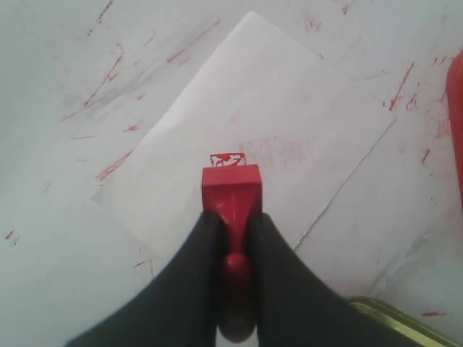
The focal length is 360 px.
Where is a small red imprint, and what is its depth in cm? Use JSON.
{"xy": [226, 158], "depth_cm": 20.2}
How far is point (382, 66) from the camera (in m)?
0.21
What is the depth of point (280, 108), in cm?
20.5
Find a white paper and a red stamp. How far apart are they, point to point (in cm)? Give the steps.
White paper: pixel (254, 123), depth ≈ 20.4 cm
Red stamp: pixel (230, 186), depth ≈ 11.3 cm
Offset across the image ≈ 3.2 cm
Depth offset = 20.4 - 11.3 = 9.1 cm
Straight-line distance = √(offset across the image² + depth offset²) = √(3.2² + 9.1²) = 9.6 cm
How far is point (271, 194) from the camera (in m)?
0.20
